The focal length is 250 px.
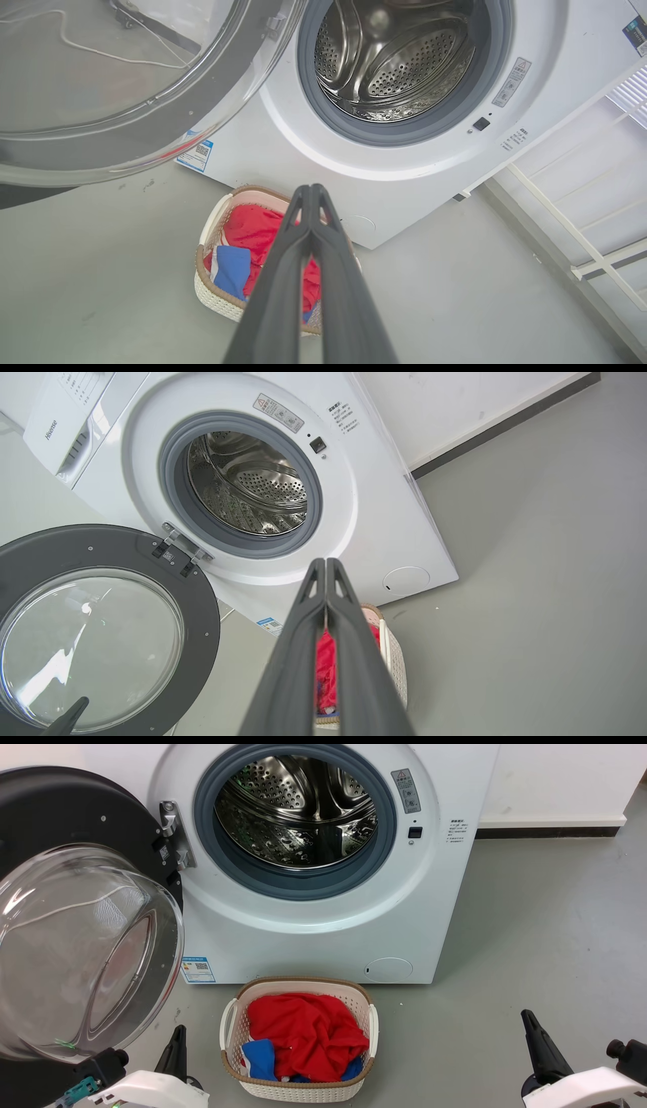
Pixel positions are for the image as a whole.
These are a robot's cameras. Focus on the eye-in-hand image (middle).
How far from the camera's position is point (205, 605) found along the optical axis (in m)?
0.61

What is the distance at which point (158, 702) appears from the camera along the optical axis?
50.8cm

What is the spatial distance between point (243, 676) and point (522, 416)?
1387mm

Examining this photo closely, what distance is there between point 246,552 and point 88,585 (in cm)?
30.9

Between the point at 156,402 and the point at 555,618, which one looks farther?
the point at 555,618

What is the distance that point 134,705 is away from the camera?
18.79 inches

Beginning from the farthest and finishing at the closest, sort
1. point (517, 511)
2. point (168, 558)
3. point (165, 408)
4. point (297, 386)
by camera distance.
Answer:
point (517, 511) > point (168, 558) > point (165, 408) > point (297, 386)

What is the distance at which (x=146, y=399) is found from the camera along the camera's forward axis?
0.40 metres

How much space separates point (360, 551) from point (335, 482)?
169 mm

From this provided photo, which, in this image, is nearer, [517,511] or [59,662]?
[59,662]

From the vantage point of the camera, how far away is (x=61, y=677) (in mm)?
404

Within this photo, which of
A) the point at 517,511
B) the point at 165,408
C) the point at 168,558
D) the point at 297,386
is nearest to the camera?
the point at 297,386

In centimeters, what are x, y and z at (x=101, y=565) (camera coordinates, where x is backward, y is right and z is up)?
(-47.3, -43.0, -3.1)

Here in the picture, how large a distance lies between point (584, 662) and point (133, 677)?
82.4cm

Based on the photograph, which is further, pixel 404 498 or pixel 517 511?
pixel 517 511

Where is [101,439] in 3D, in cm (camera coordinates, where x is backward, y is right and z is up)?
(-44.3, -40.7, 20.3)

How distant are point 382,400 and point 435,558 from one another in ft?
2.08

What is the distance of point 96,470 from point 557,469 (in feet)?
3.70

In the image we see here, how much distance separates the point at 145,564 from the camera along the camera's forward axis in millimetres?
525

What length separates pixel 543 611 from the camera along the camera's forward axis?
1.569ft

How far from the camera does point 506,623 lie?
19.93 inches

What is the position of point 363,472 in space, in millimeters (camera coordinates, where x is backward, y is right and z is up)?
(-441, 74, 137)

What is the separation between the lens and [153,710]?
0.50m
